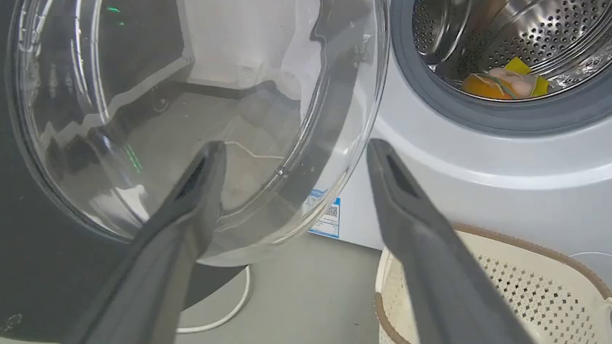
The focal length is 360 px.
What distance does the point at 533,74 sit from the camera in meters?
0.691

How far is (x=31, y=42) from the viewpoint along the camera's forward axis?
175mm

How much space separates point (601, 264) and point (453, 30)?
536mm

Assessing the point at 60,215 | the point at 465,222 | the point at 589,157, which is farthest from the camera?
the point at 465,222

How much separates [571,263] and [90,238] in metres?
0.615

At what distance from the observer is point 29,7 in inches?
6.63

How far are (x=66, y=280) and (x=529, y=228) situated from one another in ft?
1.993

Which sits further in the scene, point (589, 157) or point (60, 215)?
point (589, 157)

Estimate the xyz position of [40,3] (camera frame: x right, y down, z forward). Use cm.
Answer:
(-14.1, -8.9, 17.1)

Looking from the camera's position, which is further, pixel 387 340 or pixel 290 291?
pixel 290 291

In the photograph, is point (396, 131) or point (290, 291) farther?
point (290, 291)

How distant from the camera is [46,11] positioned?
0.173 metres

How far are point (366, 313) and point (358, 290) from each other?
44mm

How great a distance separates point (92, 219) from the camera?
234 mm

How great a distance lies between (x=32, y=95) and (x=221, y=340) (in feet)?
1.791

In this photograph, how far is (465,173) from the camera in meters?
0.558

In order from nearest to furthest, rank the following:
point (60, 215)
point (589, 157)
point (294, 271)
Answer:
point (60, 215), point (589, 157), point (294, 271)

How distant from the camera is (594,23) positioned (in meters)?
0.650

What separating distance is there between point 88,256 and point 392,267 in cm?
41.2

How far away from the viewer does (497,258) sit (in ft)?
1.951

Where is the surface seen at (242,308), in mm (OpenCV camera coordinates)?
(-113, 244, 663)

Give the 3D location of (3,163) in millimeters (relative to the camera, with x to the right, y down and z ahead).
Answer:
(-165, -4, 186)

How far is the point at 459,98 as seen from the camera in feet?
1.728
